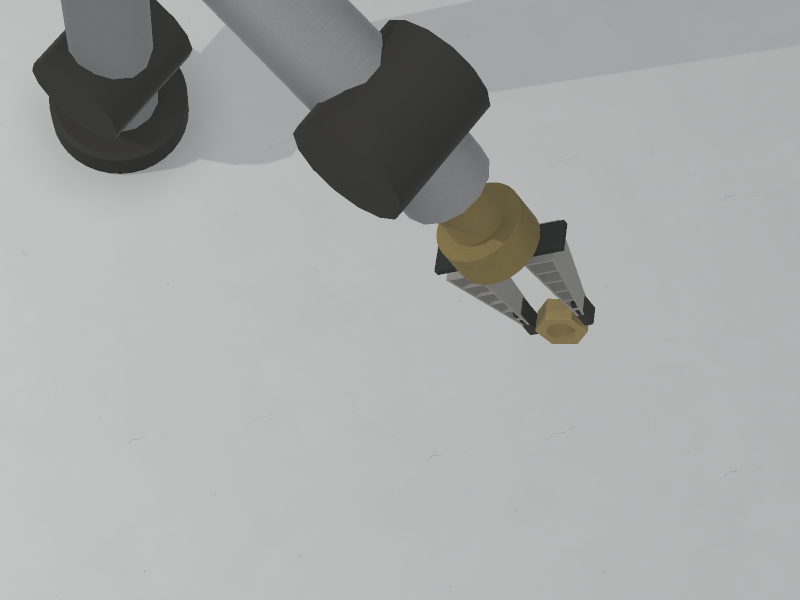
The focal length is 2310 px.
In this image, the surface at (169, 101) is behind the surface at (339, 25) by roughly 0.45m.
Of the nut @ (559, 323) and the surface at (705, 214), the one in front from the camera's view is the nut @ (559, 323).
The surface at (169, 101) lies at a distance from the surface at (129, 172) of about 0.07m.
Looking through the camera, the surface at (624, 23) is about 1.95m away.
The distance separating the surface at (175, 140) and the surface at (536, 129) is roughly 0.30m.
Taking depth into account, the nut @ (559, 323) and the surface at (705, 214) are 0.33m apart.
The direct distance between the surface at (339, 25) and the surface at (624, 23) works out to 0.58m.
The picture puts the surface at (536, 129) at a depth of 1.91m.
